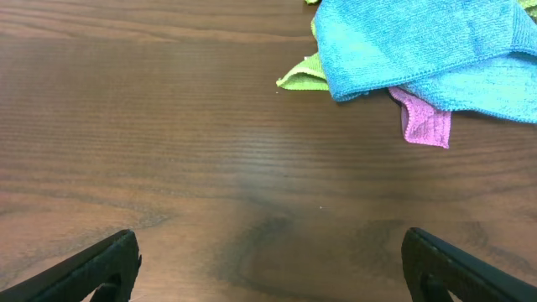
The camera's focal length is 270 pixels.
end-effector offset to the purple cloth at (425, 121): 13 cm right, 0 cm up and 14 cm forward.
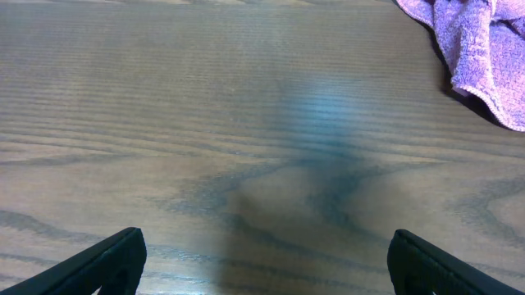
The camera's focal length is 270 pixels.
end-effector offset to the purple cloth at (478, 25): 19 cm right, 7 cm up and 19 cm forward.
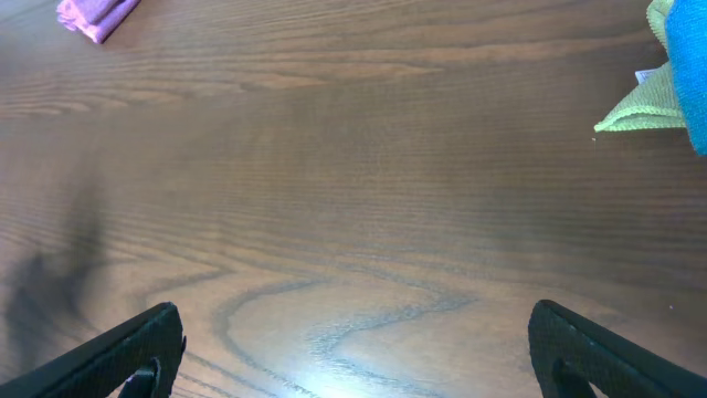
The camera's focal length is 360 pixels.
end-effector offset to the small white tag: 19 cm right, 5 cm up and 18 cm forward.
